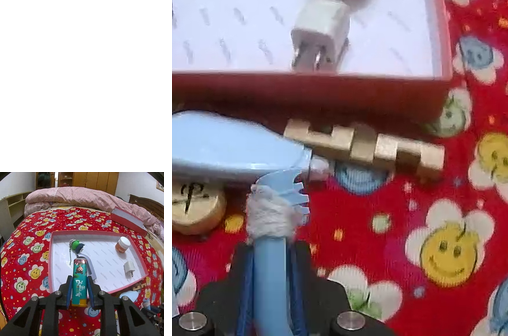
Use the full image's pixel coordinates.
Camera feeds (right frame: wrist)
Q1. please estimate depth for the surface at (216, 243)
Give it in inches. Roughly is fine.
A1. It's roughly 6 in from the lens.

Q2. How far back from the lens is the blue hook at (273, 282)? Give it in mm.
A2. I'd say 105 mm.

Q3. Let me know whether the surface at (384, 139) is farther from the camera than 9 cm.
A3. Yes.

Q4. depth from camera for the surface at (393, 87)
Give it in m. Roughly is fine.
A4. Roughly 0.16 m.

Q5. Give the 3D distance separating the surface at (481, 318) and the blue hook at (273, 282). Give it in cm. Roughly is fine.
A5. Close to 9 cm.

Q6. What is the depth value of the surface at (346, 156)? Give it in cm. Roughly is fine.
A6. Somewhere near 17 cm.

